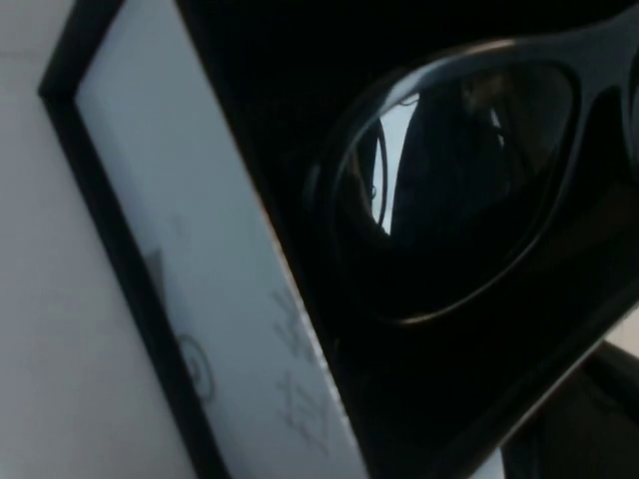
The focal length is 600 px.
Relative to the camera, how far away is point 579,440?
0.065 m

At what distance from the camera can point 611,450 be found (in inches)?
2.44
